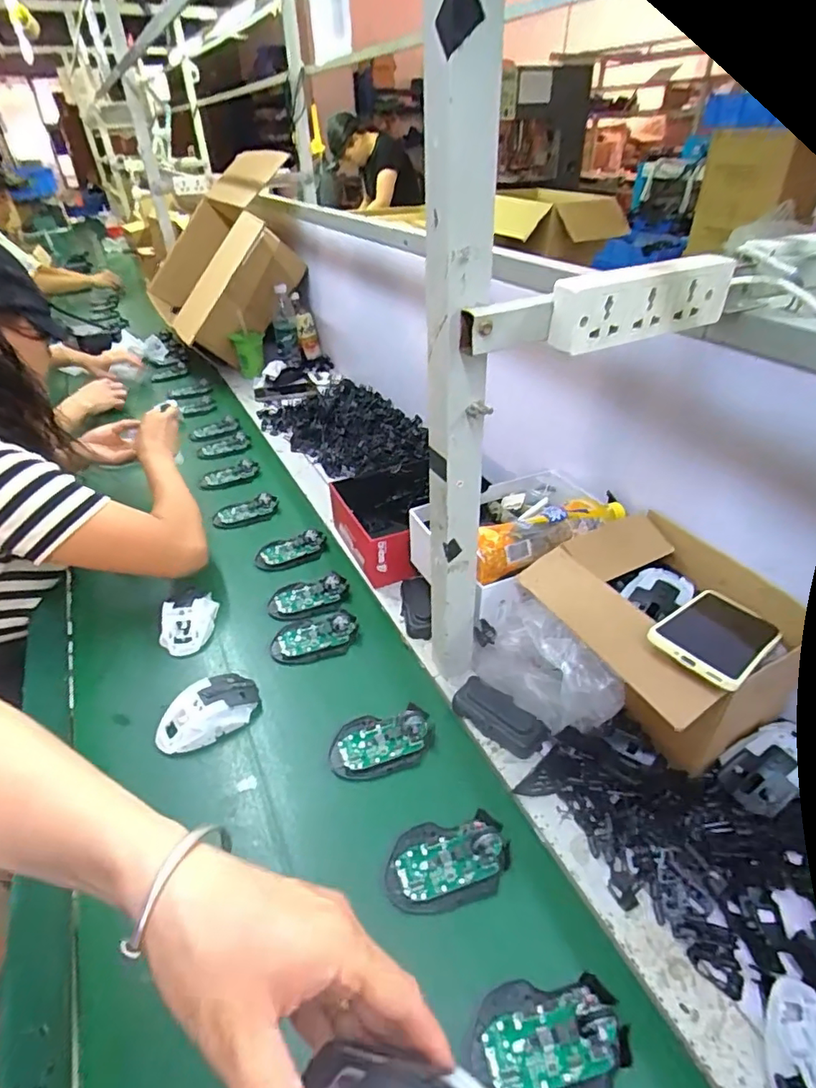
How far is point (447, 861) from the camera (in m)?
0.495
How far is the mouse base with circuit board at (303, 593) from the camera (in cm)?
79.8
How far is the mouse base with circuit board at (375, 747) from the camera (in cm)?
60.8
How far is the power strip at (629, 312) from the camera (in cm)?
43.8
